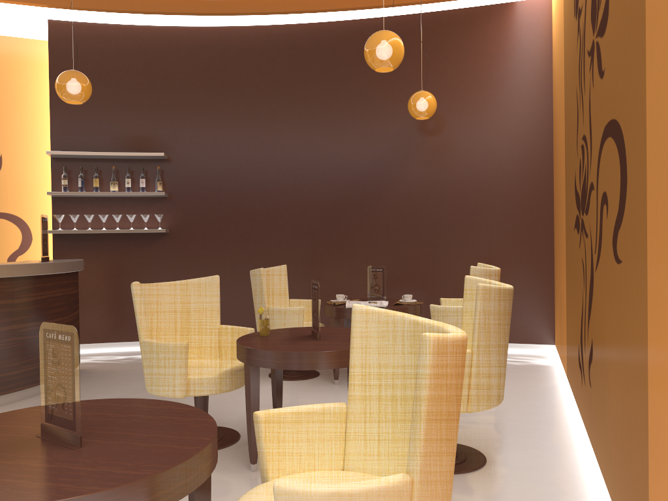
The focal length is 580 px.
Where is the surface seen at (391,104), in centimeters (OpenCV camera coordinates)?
(65, -167, 661)

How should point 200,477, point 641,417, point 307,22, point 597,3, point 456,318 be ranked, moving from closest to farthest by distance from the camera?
1. point 200,477
2. point 641,417
3. point 597,3
4. point 456,318
5. point 307,22

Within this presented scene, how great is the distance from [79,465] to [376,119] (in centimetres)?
568

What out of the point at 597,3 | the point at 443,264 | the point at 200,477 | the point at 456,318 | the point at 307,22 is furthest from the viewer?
the point at 307,22

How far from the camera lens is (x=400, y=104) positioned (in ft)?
21.6

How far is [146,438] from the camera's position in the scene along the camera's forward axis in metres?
1.67

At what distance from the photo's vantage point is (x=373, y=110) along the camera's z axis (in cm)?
665

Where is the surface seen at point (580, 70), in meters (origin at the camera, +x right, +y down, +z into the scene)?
(1.51, -1.10, 3.54)

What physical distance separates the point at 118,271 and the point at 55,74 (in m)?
2.34

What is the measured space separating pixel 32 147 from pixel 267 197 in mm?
3035

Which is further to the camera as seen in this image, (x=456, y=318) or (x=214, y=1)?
(x=214, y=1)

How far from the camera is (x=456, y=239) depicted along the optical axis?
21.2 feet

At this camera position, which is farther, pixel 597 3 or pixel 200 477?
pixel 597 3

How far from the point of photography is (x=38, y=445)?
1616mm

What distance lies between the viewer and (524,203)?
6.25m

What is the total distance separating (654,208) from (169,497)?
1.54 meters

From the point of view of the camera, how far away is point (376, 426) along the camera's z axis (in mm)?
1938

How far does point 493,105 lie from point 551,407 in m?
3.44

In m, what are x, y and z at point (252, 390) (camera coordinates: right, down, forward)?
(-0.44, 0.75, 3.10)

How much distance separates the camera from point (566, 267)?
4662 millimetres

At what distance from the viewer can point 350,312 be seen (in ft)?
15.9

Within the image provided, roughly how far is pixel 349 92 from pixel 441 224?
1859mm

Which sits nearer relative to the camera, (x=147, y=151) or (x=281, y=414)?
(x=281, y=414)
